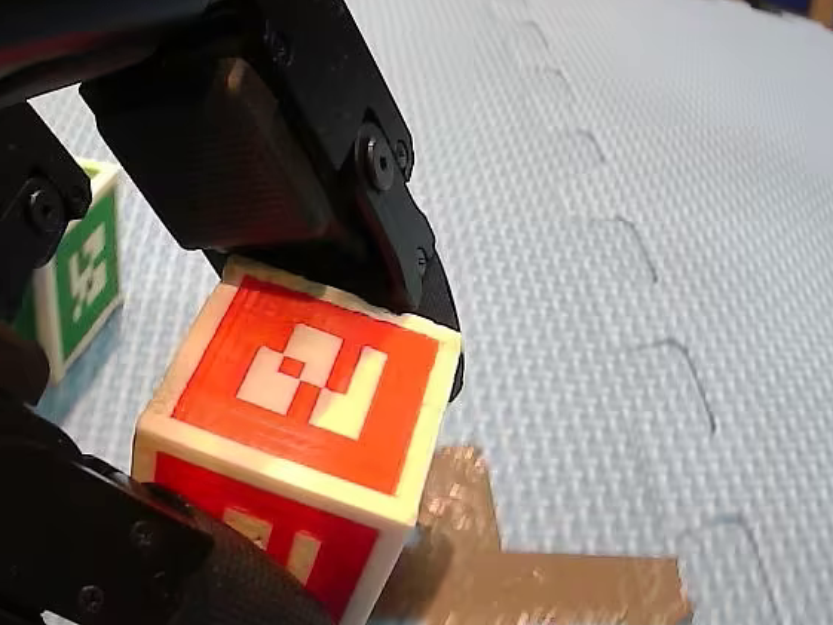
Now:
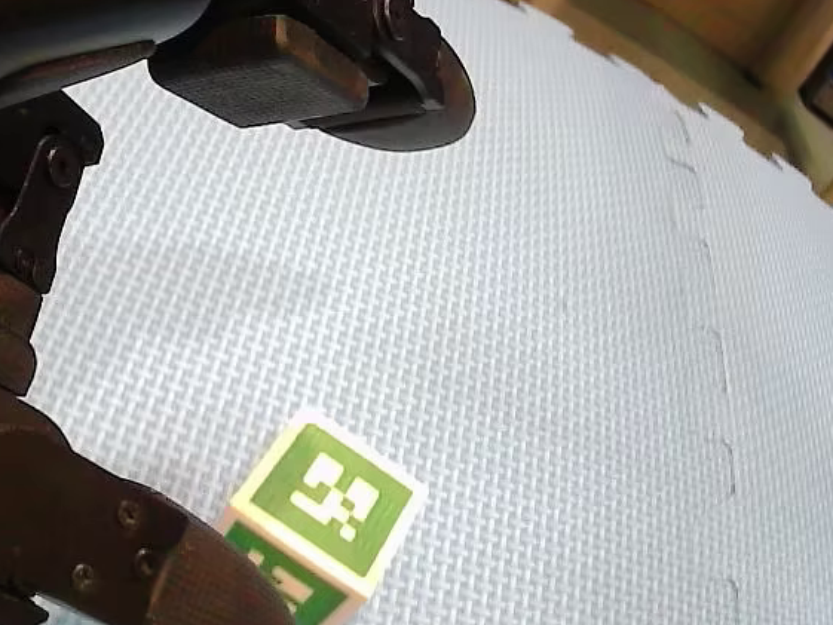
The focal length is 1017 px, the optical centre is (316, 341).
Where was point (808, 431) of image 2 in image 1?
[690, 116]
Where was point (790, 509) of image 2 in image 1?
[684, 167]
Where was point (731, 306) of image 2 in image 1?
[570, 51]
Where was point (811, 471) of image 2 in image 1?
[703, 141]
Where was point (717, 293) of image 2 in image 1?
[552, 45]
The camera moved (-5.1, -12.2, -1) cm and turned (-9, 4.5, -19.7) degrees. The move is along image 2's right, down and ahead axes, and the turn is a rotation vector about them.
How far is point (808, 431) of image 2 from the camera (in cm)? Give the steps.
Same point in image 1: (690, 116)
Lens distortion: too large to triangulate
Estimated depth ≈ 34.3 cm
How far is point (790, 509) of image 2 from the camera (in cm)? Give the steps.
Same point in image 1: (684, 167)
Lens distortion: too large to triangulate
Estimated depth ≈ 31.0 cm
